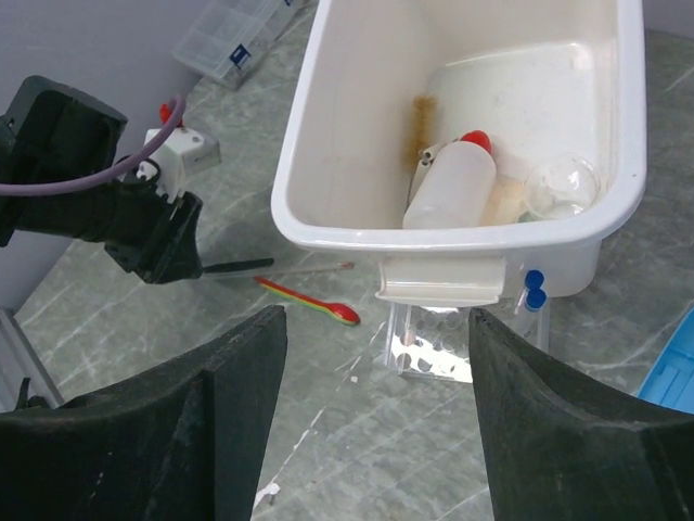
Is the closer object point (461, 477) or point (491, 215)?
point (461, 477)

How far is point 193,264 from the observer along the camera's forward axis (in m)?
0.534

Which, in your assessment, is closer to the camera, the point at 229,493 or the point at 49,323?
the point at 229,493

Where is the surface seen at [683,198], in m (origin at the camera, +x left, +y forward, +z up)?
(-0.284, 0.369, 0.053)

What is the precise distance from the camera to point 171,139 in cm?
45.0

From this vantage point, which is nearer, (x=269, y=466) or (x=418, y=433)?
(x=418, y=433)

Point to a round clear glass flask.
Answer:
(563, 183)

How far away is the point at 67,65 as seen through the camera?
0.659 meters

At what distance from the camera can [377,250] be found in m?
0.281

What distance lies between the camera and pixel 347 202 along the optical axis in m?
0.384

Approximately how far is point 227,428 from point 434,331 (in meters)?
0.346

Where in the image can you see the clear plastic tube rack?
[431,345]

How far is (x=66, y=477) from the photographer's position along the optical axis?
56 mm

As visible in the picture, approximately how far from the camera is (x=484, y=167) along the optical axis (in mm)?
405

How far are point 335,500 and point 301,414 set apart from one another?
0.085 metres

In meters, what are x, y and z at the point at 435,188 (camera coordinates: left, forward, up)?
(-0.075, 0.389, 0.060)

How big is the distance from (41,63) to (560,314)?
2.280ft

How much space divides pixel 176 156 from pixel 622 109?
366mm

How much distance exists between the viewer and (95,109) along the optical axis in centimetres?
37.7

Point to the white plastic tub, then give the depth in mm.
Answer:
(631, 131), 232 mm
